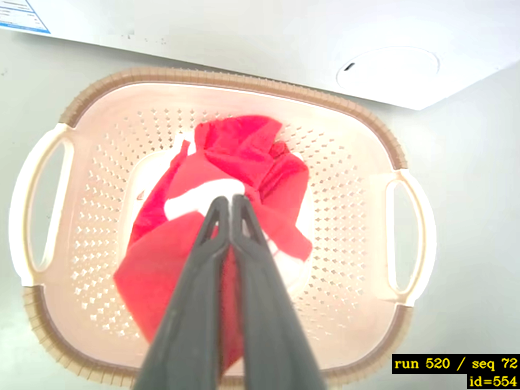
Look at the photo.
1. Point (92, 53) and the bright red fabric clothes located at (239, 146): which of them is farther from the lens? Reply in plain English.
Between point (92, 53) and the bright red fabric clothes located at (239, 146), the object deeper in the scene is point (92, 53).
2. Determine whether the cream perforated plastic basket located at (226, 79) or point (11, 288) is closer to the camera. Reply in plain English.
In this photo, of the cream perforated plastic basket located at (226, 79) and point (11, 288), the one closer to the camera is the cream perforated plastic basket located at (226, 79).
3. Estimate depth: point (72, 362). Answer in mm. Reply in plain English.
Looking through the camera, point (72, 362) is about 169 millimeters away.
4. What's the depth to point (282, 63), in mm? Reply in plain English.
The distance between the camera and point (282, 63) comes out to 342 millimeters.
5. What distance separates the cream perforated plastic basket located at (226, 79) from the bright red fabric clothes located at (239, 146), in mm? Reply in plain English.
Measured point to point, the cream perforated plastic basket located at (226, 79) and the bright red fabric clothes located at (239, 146) are 61 millimeters apart.
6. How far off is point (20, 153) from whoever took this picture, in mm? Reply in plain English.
Seen from the camera, point (20, 153) lies at a depth of 315 millimeters.
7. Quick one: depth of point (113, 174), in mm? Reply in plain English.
In camera coordinates, point (113, 174) has a depth of 280 millimeters.
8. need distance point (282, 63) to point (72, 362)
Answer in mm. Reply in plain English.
Measured in 3D, the distance from point (282, 63) to point (72, 362) is 366 millimeters.
